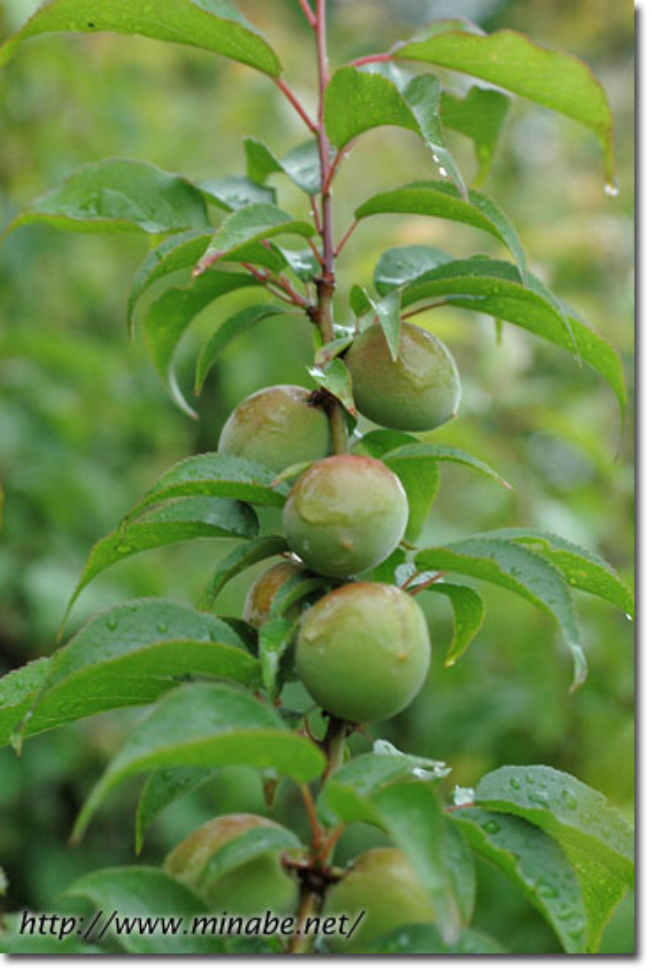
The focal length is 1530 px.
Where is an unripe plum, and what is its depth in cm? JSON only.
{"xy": [363, 650], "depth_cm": 44.3}
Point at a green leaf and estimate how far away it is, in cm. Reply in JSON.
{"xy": [207, 740], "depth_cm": 38.3}
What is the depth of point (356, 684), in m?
0.445
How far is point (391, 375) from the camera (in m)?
0.515
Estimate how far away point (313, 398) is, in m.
0.526
